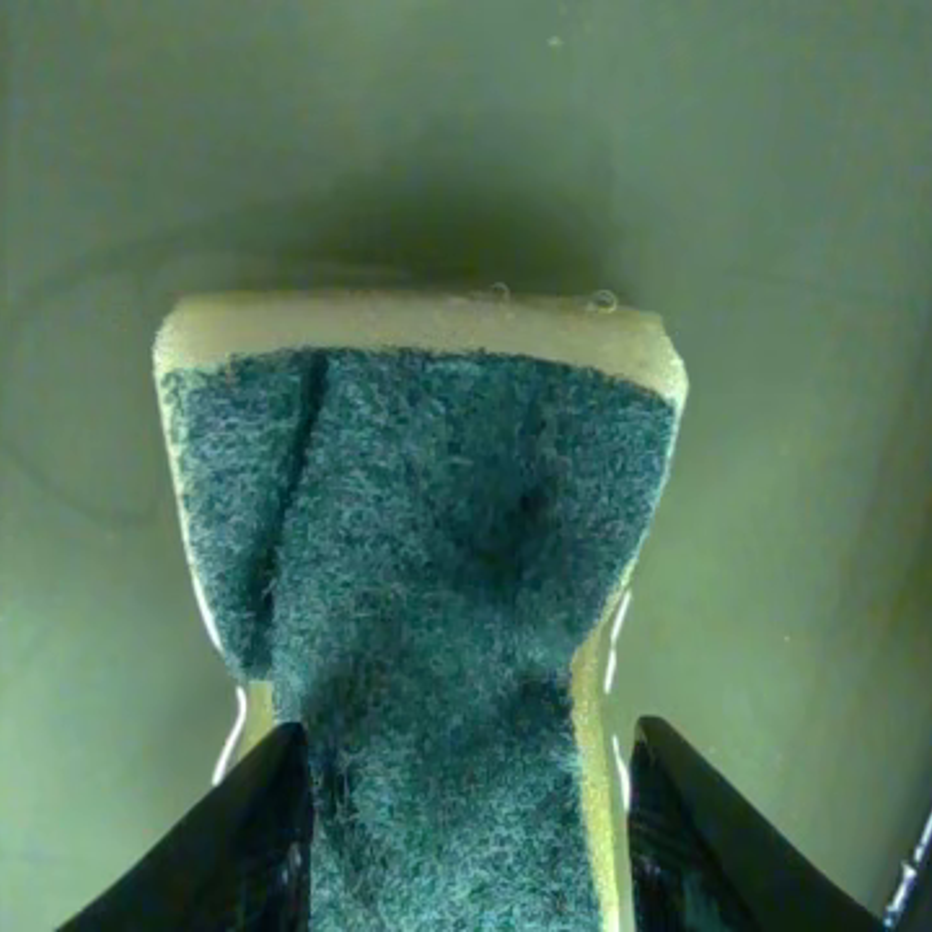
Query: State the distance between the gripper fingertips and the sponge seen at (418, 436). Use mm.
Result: roughly 39 mm
